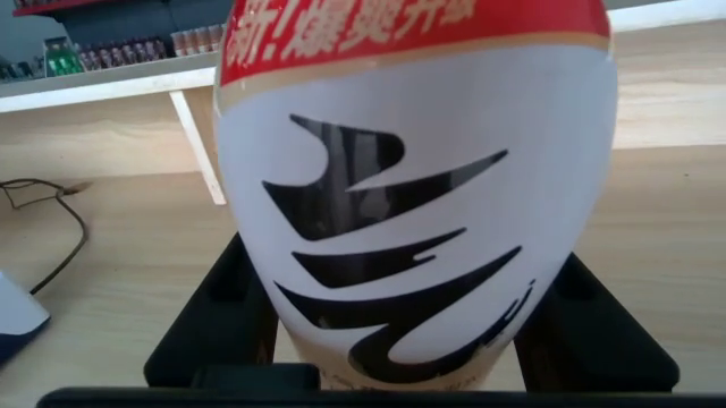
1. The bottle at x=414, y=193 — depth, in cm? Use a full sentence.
Seen from the camera, the bottle at x=414, y=193 lies at a depth of 6cm.
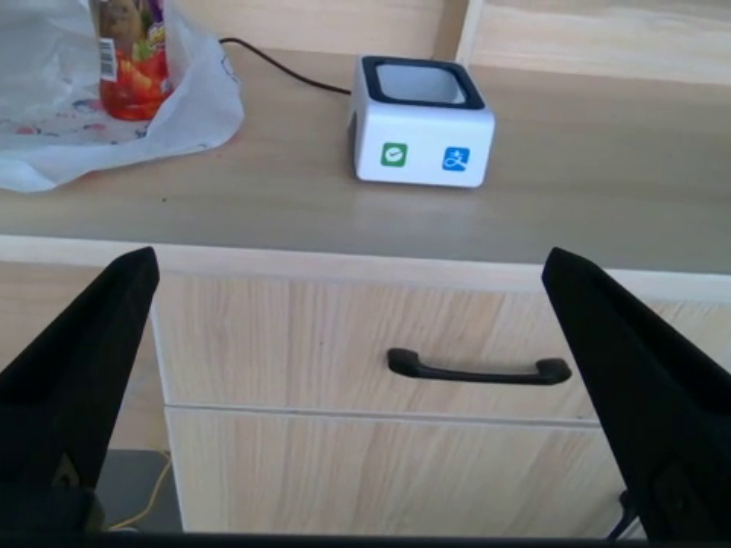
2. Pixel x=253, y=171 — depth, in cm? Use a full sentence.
Seen from the camera, pixel x=253, y=171 lies at a depth of 38cm.
